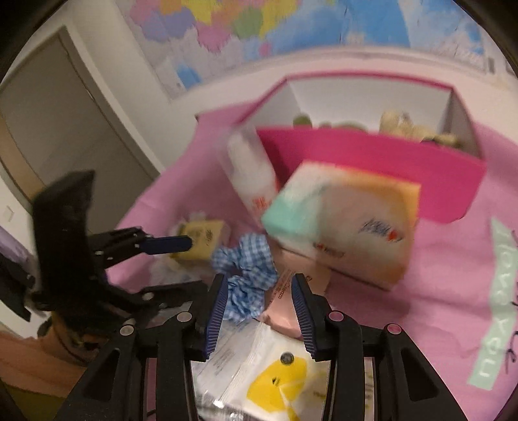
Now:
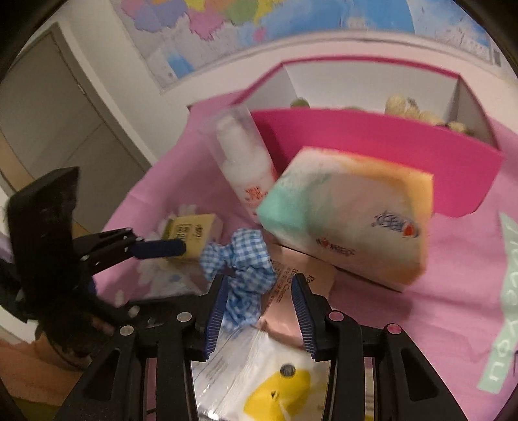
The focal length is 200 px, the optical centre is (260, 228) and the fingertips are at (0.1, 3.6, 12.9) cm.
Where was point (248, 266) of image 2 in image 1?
[254, 266]
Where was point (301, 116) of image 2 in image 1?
[302, 134]
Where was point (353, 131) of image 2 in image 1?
[347, 148]
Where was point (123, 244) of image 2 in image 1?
[134, 241]
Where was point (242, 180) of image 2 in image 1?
[249, 191]
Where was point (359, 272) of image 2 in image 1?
[350, 272]
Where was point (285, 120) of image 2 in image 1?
[288, 137]
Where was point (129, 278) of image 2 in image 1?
[140, 278]
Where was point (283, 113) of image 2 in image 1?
[286, 131]
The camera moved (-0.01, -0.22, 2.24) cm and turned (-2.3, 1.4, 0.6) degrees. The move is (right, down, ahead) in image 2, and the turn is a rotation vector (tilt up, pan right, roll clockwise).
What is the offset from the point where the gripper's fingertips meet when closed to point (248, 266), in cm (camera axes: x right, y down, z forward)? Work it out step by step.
Match in image 1: (254, 266)
Lens distortion: small
Without the rotation = (254, 266) rotated by (2.3, -1.4, -0.6) degrees = (250, 258)
Parallax in y = 258 - 266 = -8 px, too small to triangulate
Depth by eye ≈ 14.3 cm
Right of the camera = (x - centre x) * depth / focal length = (248 - 260) * 14.3 / 200 = -0.9 cm
Down from the camera = (y - centre y) * depth / focal length = (266 - 228) * 14.3 / 200 = 2.7 cm
From the fingertips = (right, down, depth) - fingertips = (-0.9, 2.7, 14.3) - (0.1, 3.6, 12.9) = (-1.0, -0.9, 1.4) cm
Is that point where the fingertips would close? no
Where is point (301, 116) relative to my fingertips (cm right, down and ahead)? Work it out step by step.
Match in image 1: (302, 134)
Lens distortion: too large to triangulate
Depth by eye ≈ 14.9 cm
Right of the camera ≈ 3.5 cm
Down from the camera ≈ -9.5 cm
From the fingertips = (right, down, depth) - fingertips = (3.5, -9.5, 14.9) - (0.1, 3.6, 12.9) = (3.4, -13.1, 2.0) cm
Is that point where the fingertips would close? no
